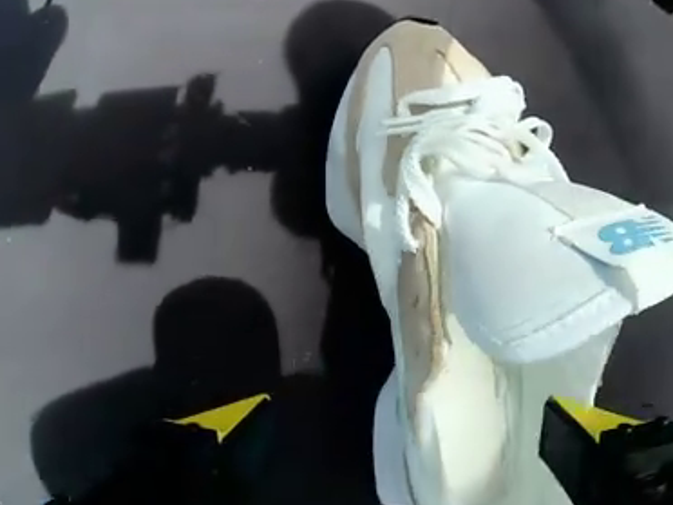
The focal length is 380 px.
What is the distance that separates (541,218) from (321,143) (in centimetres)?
16.5

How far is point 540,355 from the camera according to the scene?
64 millimetres

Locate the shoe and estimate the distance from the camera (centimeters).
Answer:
(489, 341), 7.3 centimeters

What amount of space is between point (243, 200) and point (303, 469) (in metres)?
0.157

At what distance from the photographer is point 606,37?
27.9 centimetres

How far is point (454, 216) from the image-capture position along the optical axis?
0.104 meters

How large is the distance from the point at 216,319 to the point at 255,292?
0.027 m

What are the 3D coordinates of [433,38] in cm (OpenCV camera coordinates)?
(4.3, -10.6, 16.4)

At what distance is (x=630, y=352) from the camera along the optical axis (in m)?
0.228

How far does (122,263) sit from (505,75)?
0.292 m

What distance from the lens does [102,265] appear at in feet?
0.652

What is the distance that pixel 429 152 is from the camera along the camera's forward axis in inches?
4.54

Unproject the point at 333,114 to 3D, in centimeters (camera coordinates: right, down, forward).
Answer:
(-0.4, -8.4, 22.6)

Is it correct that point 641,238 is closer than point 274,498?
Yes

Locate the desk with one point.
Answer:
(55, 31)

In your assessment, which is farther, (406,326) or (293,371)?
(293,371)

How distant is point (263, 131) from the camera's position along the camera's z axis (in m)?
0.220

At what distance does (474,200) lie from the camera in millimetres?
101

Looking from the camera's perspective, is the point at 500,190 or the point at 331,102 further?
the point at 331,102
